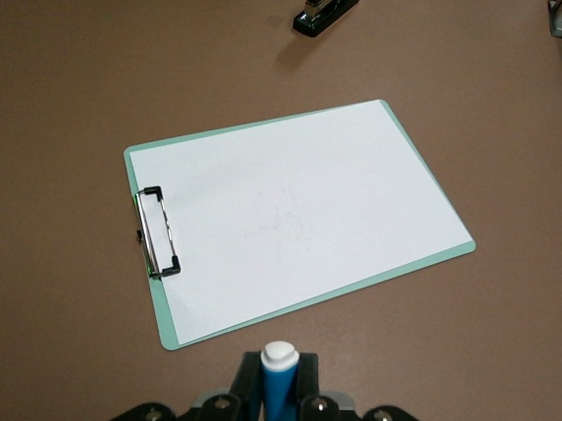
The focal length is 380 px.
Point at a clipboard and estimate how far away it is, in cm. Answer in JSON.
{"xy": [297, 211], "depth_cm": 38.2}
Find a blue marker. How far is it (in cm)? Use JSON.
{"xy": [280, 356], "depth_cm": 14.2}
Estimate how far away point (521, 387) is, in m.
0.323
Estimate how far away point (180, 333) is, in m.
0.311
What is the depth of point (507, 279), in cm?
37.4
